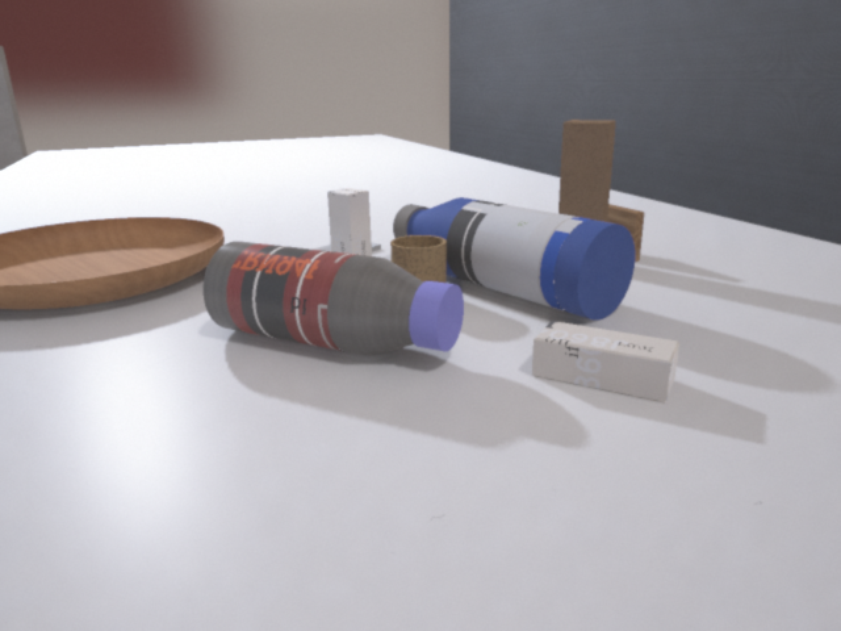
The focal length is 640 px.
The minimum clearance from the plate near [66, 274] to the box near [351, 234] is 7.3 centimeters.
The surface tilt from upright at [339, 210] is 0 deg.
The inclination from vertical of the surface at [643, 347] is 90 deg.
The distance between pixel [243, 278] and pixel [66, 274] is 20.3 centimeters.
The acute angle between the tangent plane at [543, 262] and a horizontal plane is 76 deg.
